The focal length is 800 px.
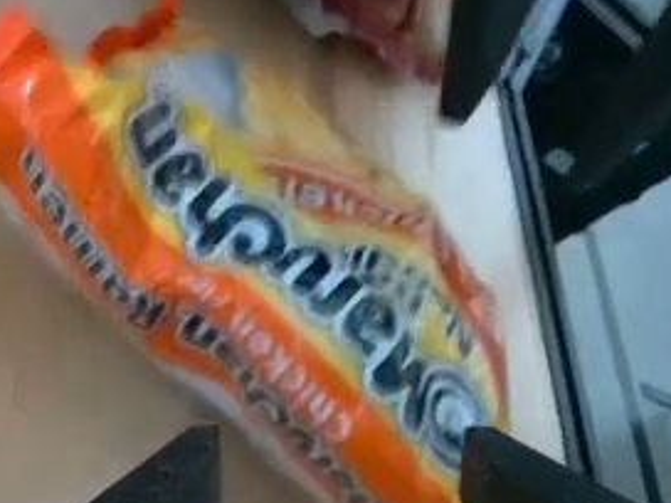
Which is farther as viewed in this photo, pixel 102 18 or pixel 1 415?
pixel 102 18

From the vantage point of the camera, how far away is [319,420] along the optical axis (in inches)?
5.19

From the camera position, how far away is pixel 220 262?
128 millimetres

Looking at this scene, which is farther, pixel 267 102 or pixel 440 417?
pixel 267 102

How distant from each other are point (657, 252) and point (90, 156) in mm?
2993

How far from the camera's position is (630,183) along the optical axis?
0.570m

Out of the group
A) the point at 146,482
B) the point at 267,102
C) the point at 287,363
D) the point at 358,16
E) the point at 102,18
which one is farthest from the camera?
the point at 358,16

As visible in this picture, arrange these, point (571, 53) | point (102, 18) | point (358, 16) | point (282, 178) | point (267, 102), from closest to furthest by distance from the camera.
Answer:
point (282, 178), point (267, 102), point (102, 18), point (358, 16), point (571, 53)

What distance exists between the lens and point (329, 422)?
132 millimetres

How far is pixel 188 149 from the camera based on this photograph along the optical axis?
0.446 ft

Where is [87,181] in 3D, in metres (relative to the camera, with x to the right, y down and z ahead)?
(-0.039, -0.011, 0.122)

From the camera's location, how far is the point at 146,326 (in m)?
0.127

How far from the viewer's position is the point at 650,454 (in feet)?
6.900

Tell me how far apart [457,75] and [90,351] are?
11.3 centimetres

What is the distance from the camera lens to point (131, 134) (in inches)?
5.10

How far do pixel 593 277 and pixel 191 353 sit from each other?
2438 mm

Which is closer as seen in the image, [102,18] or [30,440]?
[30,440]

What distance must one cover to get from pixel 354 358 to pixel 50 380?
6.1 centimetres

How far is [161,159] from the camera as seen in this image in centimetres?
13.1

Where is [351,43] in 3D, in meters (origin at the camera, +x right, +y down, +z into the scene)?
(0.005, -0.077, 0.307)

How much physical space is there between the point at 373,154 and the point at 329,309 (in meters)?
0.145

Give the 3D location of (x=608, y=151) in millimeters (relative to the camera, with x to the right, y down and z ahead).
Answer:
(58, -21, 180)

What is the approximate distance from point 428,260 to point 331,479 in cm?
5.3
